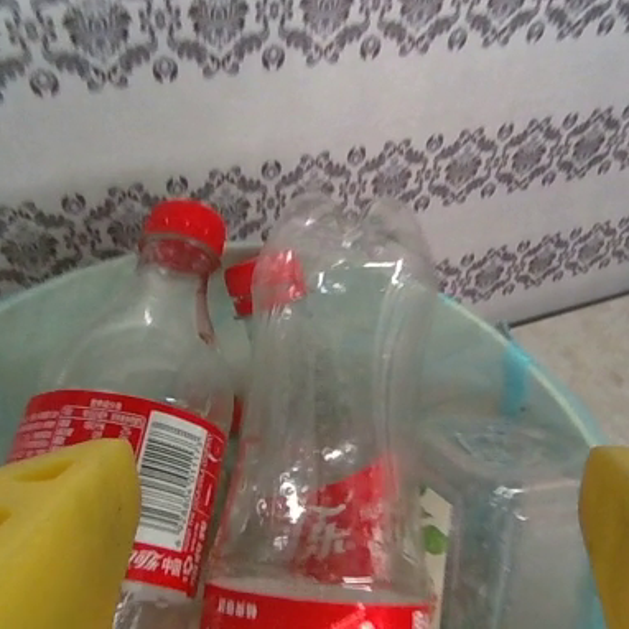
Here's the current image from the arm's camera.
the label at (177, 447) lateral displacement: 53mm to the left.
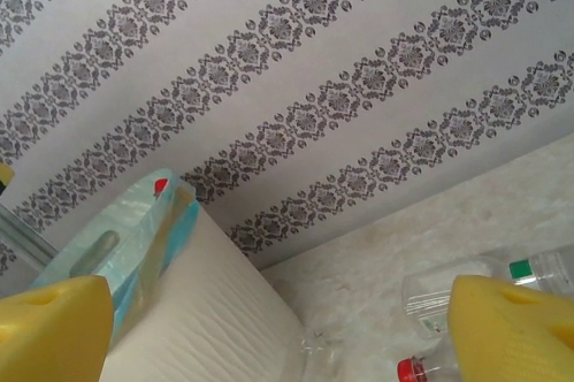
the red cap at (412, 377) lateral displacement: 129mm to the right.
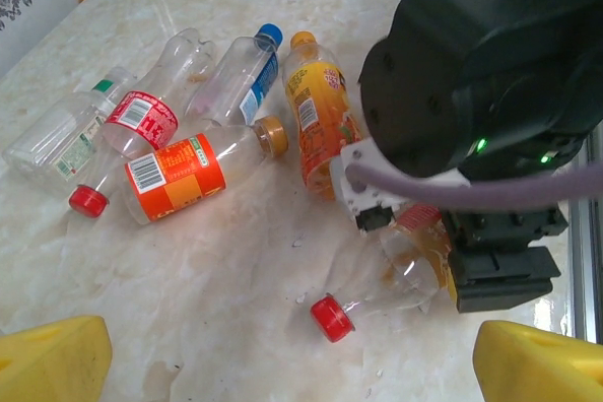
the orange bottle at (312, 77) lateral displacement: 19mm to the right.
